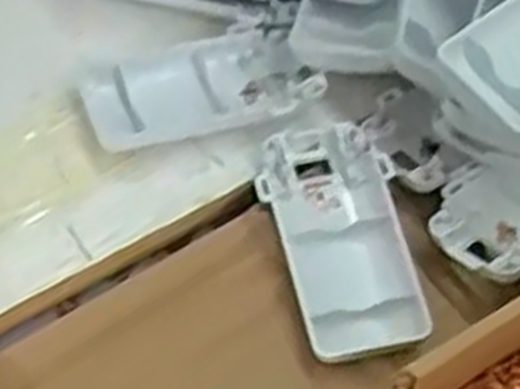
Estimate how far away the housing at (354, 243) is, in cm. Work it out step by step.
Edge pixels: (301, 130), (372, 355)
Physical size: about 9.3 cm
Size in pixels = sqrt((372 - 301)^2 + (355 - 130)^2) = 236 px
Focal length: about 1060 px
Depth = focal length * physical size / size in pixels = 1060 * 9.3 / 236 = 41.8 cm
